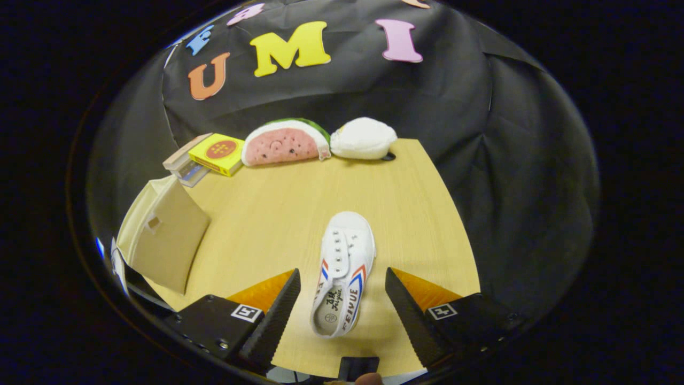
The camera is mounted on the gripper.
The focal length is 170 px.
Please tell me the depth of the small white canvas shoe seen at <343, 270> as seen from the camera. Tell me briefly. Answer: Around 7.8 in.
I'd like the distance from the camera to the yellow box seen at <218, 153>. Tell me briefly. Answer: Estimated at 19.1 in.
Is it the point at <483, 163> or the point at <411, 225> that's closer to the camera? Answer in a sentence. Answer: It looks like the point at <411, 225> is nearer.
